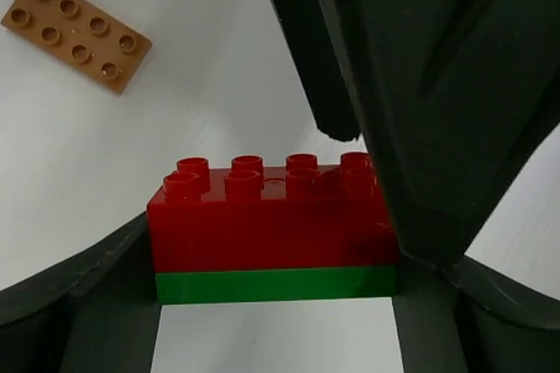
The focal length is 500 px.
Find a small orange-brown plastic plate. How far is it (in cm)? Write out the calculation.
Position in the image: (47, 14)
Endpoints: (60, 59), (93, 5)
Apparent size = √((93 - 60)² + (59 - 5)²) = 63 px
Physical size ≈ 3.1 cm
Depth = focal length × physical size / apparent size = 500 × 3.1 / 63 = 24.6 cm
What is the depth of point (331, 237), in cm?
12.5
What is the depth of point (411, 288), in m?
0.115
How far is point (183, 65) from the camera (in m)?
0.257
